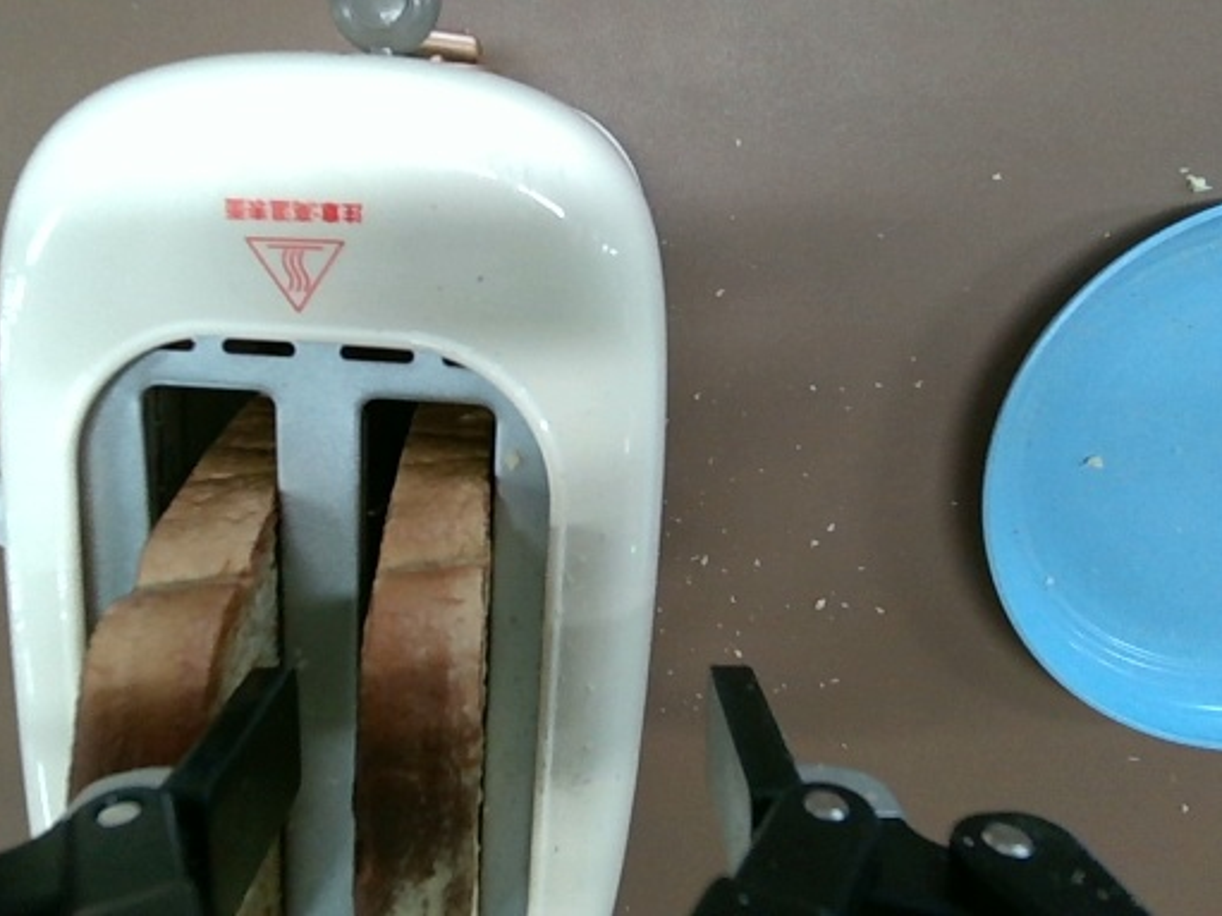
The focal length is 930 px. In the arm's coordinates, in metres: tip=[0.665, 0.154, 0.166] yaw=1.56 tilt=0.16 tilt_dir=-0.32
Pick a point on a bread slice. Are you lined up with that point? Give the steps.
Bread slice: pixel (426, 618)
Going straight down, the gripper lands at: (503, 702)
Error right in the image ≈ -0.009 m
Error up in the image ≈ 0.027 m
Image right, in the arm's axes = (cos(yaw), sin(yaw)) = (cos(1.56), sin(1.56)) = (0.011, 1.000)
Image up, in the arm's axes = (-sin(yaw), cos(yaw)) = (-1.000, 0.011)
Move = error right × image right + error up × image up = -0.009 × (0.011, 1.000) + 0.027 × (-1.000, 0.011) = (-0.027, -0.009) m
New position = tip + move = (0.665, 0.154) + (-0.027, -0.009) = (0.638, 0.145) m
Distance to move = √((-0.027)² + (-0.009)²) = 0.028 m
Lined up (within 0.02 m)? 0.028 ≥ 0.02, so no
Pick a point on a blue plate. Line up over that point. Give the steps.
Blue plate: pixel (1151, 491)
Going straight down, the gripper lands at: (503, 702)
Error right in the image ≈ 0.211 m
Error up in the image ≈ -0.029 m (measured parallel to the ground, though from here the point appears above the landing spot)
Image right, in the arm's axes = (cos(yaw), sin(yaw)) = (cos(1.56), sin(1.56)) = (0.011, 1.000)
Image up, in the arm's axes = (-sin(yaw), cos(yaw)) = (-1.000, 0.011)
Move = error right × image right + error up × image up = 0.211 × (0.011, 1.000) + (-0.029) × (-1.000, 0.011) = (0.031, 0.211) m
New position = tip + move = (0.665, 0.154) + (0.031, 0.211) = (0.696, 0.365) m
Distance to move = √(0.031² + 0.211²) = 0.213 m
Lined up before moving (within 0.02 m)? 0.213 ≥ 0.02, so no
